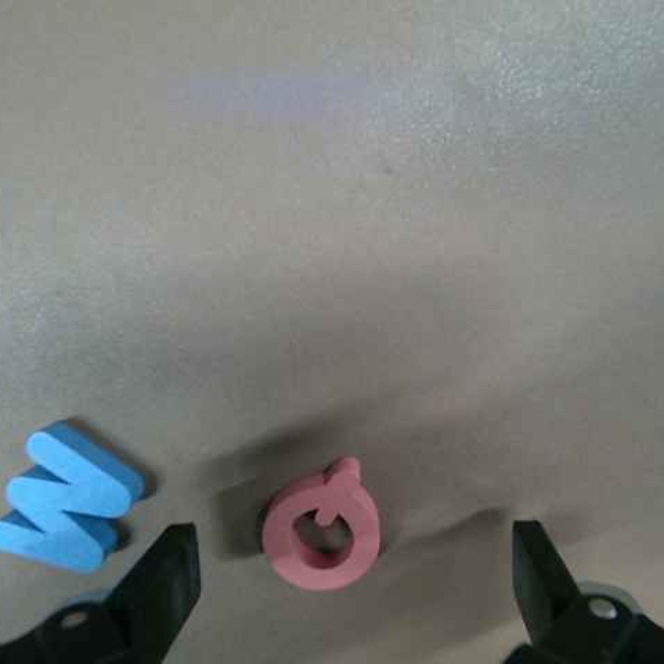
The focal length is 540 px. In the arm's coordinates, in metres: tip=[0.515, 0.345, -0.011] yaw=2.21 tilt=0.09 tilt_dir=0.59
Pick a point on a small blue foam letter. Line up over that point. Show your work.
Small blue foam letter: at (79, 487)
Where the gripper would land: (356, 529)
Gap right in the picture ~ -0.075 m
Gap up in the picture ~ 0.022 m
Picture right, in the arm's axes = (cos(yaw), sin(yaw)) = (cos(2.21), sin(2.21)) = (-0.597, 0.803)
Picture up, in the arm's axes = (-sin(yaw), cos(yaw)) = (-0.803, -0.597)
Move = gap right * picture right + gap up * picture up = -0.075 * (-0.597, 0.803) + 0.022 * (-0.803, -0.597) = (0.027, -0.073) m
New position = tip + move = (0.515, 0.345) + (0.027, -0.073) = (0.542, 0.272) m
Length of the move = sqrt(0.027**2 + (-0.073)**2) = 0.078 m
Lined up already (within 0.02 m)? 0.078 >= 0.02, so no
